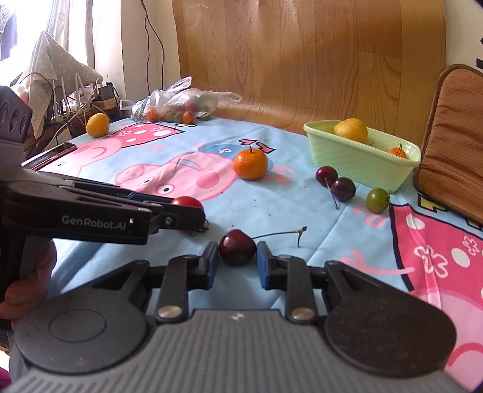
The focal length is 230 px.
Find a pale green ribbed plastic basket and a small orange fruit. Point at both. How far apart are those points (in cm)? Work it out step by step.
Pale green ribbed plastic basket: pixel (369, 165), depth ≈ 24.0 cm
Small orange fruit: pixel (250, 163), depth ≈ 25.6 cm
Difference in the image plane ≈ 14.7 cm
Depth difference = 25.6 − 24.0 = 1.6 cm
Straight-line distance = √(difference in the image plane² + depth difference²) = √(14.7² + 1.6²) = 14.8 cm
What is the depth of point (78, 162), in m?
0.345
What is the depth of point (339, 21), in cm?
30.4
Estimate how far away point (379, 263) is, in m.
0.149
